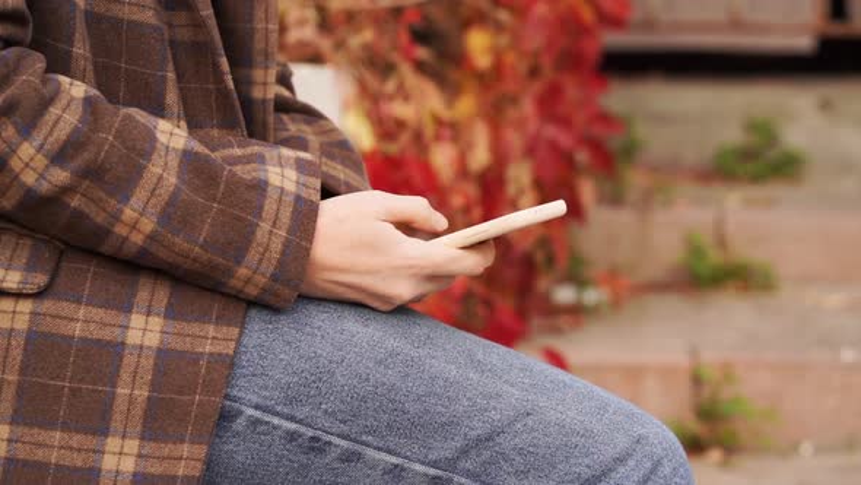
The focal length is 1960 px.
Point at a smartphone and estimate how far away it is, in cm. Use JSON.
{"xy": [504, 225], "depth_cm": 147.4}
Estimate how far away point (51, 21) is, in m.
1.44
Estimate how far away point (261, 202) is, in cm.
143.5
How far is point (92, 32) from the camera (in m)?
1.46
